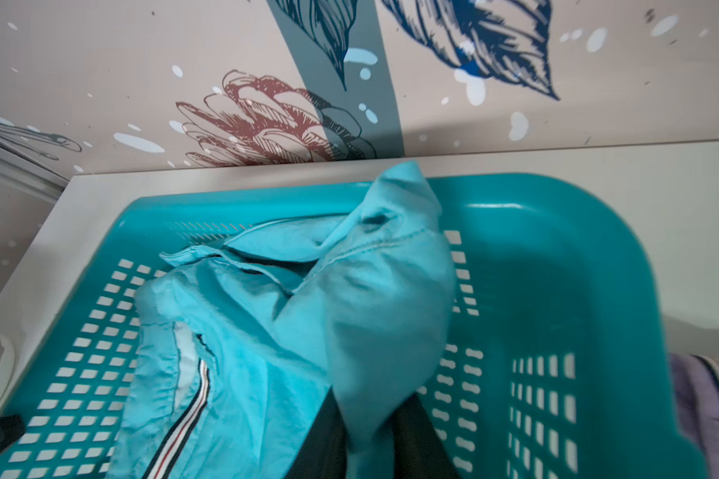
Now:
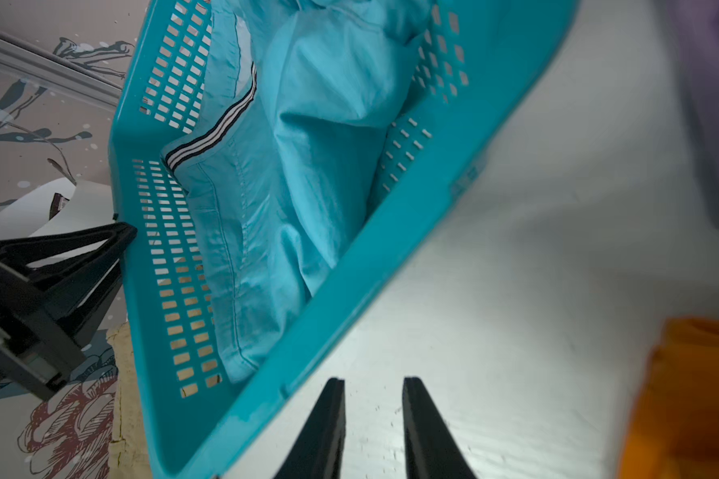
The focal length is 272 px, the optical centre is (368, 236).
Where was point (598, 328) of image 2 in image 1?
out of view
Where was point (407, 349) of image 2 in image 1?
out of view
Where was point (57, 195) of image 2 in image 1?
out of view
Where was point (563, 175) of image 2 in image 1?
out of view
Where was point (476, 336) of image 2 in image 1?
out of view
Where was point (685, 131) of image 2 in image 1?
out of view
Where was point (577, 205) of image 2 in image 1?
out of view
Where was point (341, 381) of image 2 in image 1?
moved
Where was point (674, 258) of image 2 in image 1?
out of view
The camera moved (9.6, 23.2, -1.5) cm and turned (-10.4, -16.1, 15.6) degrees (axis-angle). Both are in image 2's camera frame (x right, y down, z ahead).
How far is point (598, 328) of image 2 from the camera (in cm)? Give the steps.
Same point in image 1: out of view, so can't triangulate
Estimated depth ≈ 12.5 cm
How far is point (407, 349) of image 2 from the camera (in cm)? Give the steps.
Same point in image 1: out of view, so can't triangulate
Estimated depth ≈ 17.7 cm
